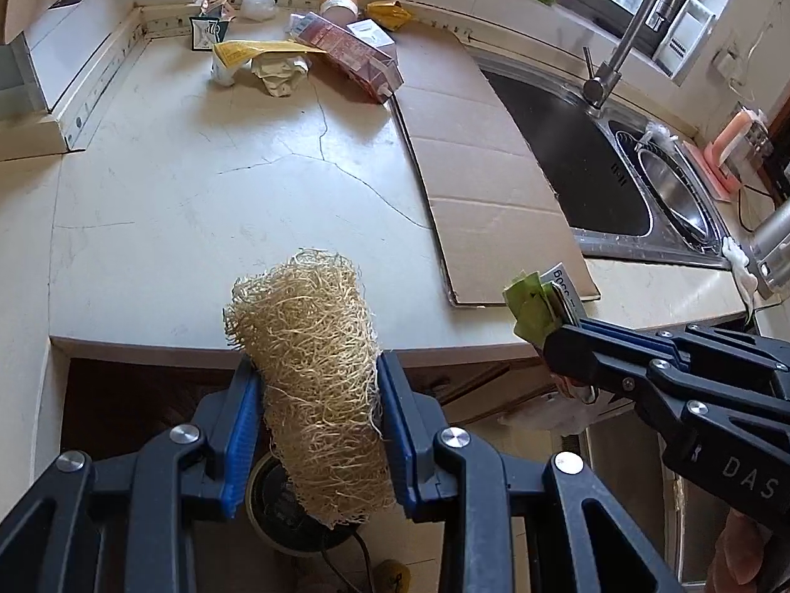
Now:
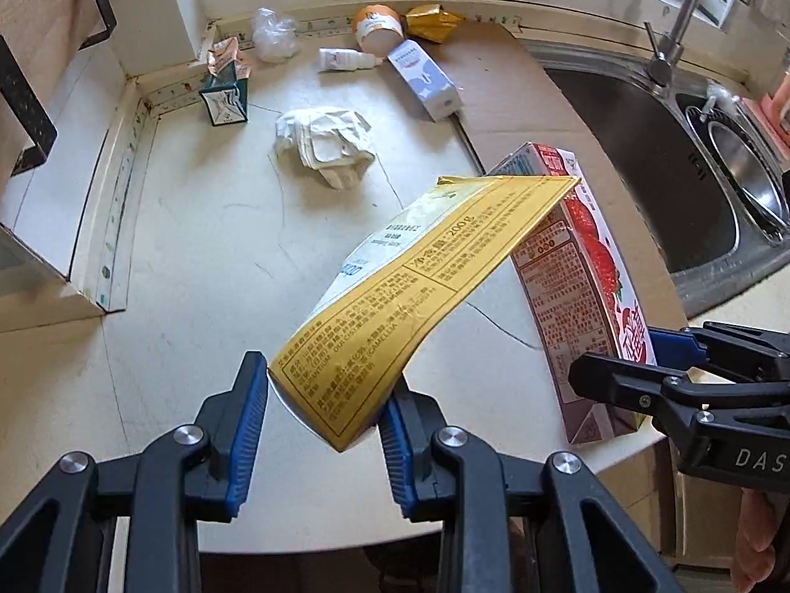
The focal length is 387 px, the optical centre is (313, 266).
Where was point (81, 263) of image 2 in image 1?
[63, 104]
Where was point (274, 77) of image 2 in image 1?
[250, 29]
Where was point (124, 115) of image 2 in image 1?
[125, 28]
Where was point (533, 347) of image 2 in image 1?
[419, 225]
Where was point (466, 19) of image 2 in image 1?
[421, 21]
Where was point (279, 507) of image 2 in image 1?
[165, 303]
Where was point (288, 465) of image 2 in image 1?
[183, 267]
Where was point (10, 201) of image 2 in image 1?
[39, 29]
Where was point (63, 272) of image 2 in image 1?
[49, 105]
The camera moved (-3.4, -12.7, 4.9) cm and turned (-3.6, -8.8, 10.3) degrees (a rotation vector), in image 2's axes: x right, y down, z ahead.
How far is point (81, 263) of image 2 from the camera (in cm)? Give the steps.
In image 1: (63, 104)
Lens distortion: too large to triangulate
Depth ≈ 26.1 cm
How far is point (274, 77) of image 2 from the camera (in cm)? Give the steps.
In image 1: (250, 29)
Lens distortion: too large to triangulate
Depth ≈ 40.3 cm
